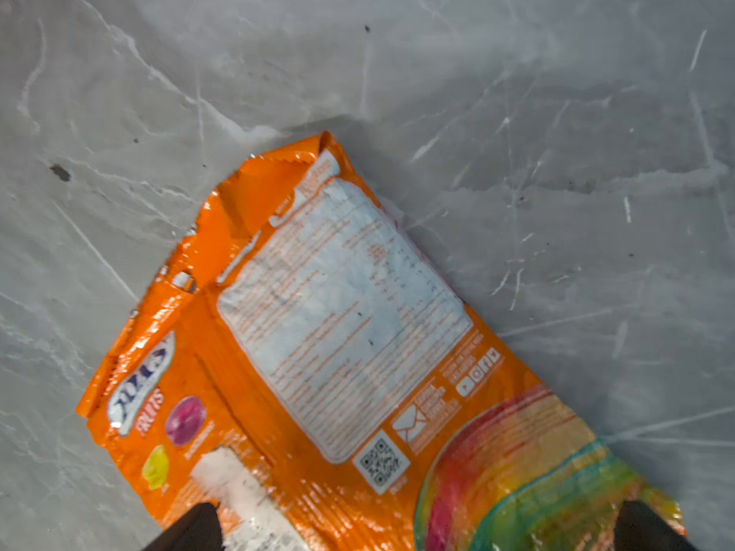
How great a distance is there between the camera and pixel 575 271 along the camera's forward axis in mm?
121

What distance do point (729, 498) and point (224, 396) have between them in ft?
0.497

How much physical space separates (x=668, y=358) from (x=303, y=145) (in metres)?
0.130

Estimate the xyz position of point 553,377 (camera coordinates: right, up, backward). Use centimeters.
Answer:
(6.0, -3.1, -12.2)

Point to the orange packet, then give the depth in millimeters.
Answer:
(352, 349), 116 millimeters

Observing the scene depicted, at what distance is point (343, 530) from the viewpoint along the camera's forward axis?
11.0 cm

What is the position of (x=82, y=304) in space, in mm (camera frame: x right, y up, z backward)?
(-120, -12, -189)

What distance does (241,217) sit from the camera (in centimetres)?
13.9

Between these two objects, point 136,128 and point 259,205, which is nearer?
point 259,205

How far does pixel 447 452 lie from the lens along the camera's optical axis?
10.6cm

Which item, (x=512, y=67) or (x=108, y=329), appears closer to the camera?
(x=512, y=67)

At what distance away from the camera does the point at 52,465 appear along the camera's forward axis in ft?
0.632

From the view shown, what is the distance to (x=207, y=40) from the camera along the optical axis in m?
0.171

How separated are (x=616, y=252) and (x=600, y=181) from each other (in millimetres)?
21

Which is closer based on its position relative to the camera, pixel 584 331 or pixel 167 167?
pixel 584 331

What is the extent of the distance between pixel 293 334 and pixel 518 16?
119 millimetres

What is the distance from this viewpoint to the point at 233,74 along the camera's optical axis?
0.167 m

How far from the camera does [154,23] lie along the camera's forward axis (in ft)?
0.591
